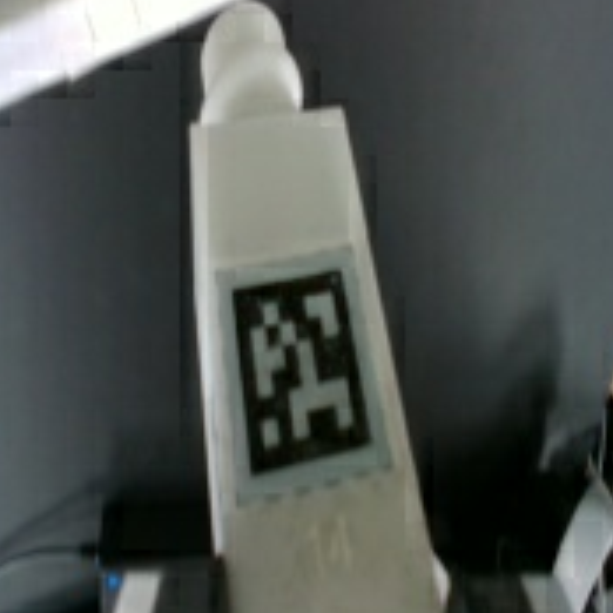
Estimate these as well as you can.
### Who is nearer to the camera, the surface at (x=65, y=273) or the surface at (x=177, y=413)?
the surface at (x=65, y=273)

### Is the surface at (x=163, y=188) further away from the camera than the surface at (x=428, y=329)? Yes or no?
no

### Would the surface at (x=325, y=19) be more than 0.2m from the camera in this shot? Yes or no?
yes

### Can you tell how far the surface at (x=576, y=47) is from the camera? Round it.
0.34m

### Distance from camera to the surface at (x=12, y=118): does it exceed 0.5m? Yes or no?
no

